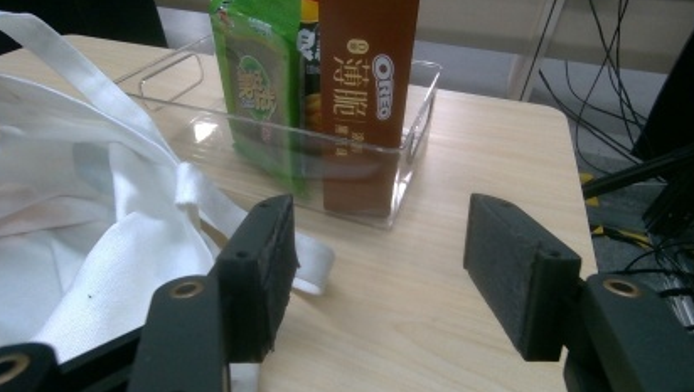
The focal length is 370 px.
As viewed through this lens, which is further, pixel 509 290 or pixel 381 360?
pixel 381 360

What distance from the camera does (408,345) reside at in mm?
219

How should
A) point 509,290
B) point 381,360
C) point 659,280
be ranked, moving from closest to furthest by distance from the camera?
1. point 509,290
2. point 381,360
3. point 659,280

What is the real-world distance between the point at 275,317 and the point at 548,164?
355 mm

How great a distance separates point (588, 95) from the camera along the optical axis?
5.829 ft

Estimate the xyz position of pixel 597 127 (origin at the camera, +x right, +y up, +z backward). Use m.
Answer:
(1.120, 0.309, -1.623)

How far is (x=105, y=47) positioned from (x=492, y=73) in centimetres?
191.0

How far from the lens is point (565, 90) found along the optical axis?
1832mm

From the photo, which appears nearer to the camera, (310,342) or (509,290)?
(509,290)

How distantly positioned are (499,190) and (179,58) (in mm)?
334

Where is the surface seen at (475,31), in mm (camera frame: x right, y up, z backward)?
(495, 634, -1401)

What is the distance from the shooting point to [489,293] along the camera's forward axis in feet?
0.292

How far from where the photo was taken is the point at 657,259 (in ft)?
3.489

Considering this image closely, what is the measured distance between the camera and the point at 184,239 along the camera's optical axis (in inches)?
8.08

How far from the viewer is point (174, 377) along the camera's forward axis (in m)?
0.048

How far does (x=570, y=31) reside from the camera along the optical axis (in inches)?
50.57

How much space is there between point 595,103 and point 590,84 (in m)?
0.124
